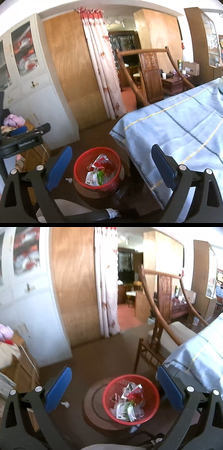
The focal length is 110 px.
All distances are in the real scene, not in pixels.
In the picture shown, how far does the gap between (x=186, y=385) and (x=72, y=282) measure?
4.628 feet

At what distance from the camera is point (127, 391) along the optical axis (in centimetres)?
37.3

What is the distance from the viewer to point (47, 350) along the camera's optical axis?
1046 mm

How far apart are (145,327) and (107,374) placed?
47.09 inches

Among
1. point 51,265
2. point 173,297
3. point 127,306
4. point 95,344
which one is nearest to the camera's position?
point 51,265

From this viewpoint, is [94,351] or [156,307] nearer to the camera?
[156,307]

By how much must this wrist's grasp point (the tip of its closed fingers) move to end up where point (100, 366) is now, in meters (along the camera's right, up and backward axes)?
(-0.123, -0.278, -1.030)

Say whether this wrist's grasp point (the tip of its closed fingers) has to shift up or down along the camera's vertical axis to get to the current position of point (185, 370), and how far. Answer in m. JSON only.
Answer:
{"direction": "down", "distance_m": 0.051}

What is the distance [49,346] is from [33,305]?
1.599 feet

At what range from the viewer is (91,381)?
0.996 meters

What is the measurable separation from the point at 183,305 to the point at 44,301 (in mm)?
2247

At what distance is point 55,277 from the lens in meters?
0.985

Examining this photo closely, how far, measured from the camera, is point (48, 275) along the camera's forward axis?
65.5 centimetres

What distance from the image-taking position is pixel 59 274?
3.226ft

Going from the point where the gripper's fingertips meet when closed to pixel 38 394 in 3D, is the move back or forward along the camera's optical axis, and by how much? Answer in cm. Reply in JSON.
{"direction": "back", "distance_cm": 7.6}

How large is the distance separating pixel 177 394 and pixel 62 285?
1399 millimetres

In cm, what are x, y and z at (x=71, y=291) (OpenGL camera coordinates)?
(-51.4, 58.7, -118.5)

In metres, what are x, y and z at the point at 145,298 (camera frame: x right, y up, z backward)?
(0.690, 0.809, -1.976)

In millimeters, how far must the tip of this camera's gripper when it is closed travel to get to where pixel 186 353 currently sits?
215

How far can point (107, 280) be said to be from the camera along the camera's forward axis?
4.142ft

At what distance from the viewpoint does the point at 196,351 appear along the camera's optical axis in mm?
218

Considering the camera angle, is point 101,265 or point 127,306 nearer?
point 101,265

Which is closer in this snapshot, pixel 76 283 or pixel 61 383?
pixel 61 383

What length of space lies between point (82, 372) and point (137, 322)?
1646mm

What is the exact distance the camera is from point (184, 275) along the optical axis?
5.745 ft

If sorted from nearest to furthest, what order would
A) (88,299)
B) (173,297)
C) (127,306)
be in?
(88,299), (173,297), (127,306)

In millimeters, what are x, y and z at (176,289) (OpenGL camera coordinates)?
(1488, 1122, -1904)
